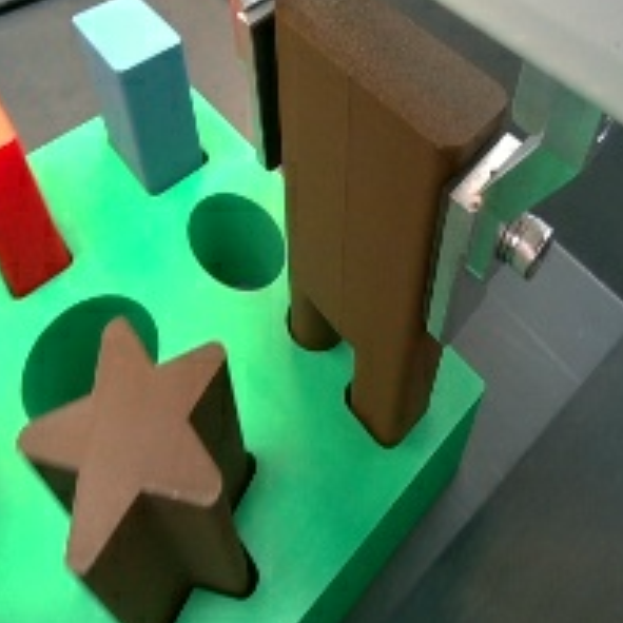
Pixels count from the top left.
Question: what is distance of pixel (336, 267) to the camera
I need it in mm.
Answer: Around 156 mm.

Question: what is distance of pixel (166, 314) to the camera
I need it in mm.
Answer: Around 217 mm.

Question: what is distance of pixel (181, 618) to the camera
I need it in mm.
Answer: Around 157 mm.

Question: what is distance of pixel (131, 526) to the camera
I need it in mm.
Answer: Around 123 mm.

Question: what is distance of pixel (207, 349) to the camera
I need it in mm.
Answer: Around 145 mm.

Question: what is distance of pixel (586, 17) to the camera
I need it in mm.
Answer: Around 65 mm.

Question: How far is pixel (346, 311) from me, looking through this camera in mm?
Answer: Around 162 mm.

